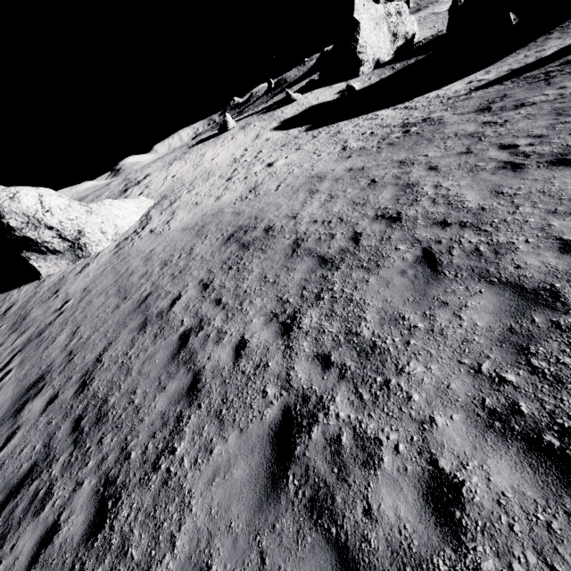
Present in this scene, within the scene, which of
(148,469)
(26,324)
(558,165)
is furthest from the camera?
(26,324)

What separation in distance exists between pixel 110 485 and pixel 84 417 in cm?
243

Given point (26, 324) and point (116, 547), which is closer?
point (116, 547)

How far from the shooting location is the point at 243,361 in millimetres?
5551

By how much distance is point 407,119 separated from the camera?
17766mm

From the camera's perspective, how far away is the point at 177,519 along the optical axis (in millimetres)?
3756

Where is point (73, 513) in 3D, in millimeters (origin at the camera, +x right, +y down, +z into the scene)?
(-3401, 3658, 4582)

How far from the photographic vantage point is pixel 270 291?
283 inches

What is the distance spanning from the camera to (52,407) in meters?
7.36

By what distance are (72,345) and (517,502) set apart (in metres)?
11.9

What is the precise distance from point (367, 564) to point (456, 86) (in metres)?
27.9

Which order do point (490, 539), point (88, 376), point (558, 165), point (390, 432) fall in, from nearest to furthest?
point (490, 539)
point (390, 432)
point (558, 165)
point (88, 376)

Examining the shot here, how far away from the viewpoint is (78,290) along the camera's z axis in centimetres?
1409

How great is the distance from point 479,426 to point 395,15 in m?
50.0

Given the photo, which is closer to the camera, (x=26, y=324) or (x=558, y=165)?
(x=558, y=165)

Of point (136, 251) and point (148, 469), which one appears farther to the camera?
point (136, 251)

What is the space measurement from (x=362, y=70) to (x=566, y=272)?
43.0 metres

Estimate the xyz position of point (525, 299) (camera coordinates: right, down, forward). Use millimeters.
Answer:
(3351, 193, 3979)

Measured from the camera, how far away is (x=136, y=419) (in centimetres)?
563

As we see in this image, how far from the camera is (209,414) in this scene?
4898 mm

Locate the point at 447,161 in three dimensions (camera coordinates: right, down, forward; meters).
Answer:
(5.17, -3.97, 9.11)

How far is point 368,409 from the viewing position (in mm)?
3746

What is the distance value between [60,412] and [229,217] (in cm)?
982
